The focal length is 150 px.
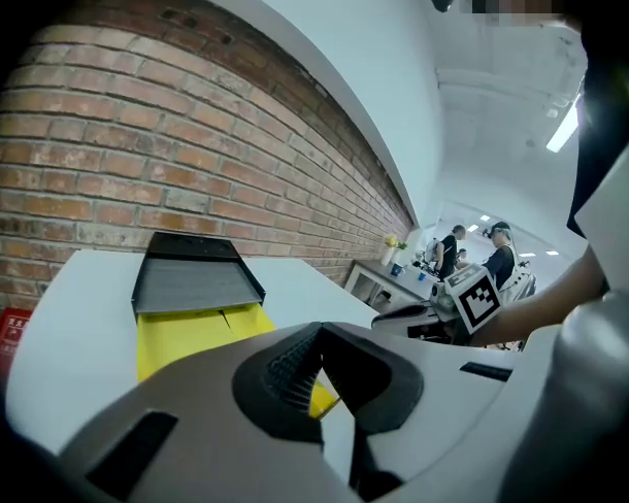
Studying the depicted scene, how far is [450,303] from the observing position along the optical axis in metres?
0.172

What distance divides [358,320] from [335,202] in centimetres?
56.4

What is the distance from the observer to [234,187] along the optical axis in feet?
1.351

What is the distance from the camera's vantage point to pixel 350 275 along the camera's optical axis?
126.6 centimetres

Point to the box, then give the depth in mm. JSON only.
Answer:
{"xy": [189, 331], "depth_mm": 193}

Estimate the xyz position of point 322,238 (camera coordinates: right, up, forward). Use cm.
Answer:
(4.0, 6.8, 81.1)

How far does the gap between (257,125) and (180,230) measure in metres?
0.371

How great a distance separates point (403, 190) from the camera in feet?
3.616

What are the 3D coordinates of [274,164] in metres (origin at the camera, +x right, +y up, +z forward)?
(-0.132, 0.287, 0.466)

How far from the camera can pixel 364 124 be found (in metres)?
0.529

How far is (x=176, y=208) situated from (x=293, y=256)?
0.487 meters

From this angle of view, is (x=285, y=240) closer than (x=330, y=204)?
Yes

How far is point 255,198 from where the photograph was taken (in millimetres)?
473

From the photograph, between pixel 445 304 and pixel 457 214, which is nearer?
pixel 445 304

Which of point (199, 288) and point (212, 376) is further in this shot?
point (199, 288)

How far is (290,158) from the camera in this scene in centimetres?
49.2

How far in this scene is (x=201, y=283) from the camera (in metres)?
0.235

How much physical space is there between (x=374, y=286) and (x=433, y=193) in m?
1.919
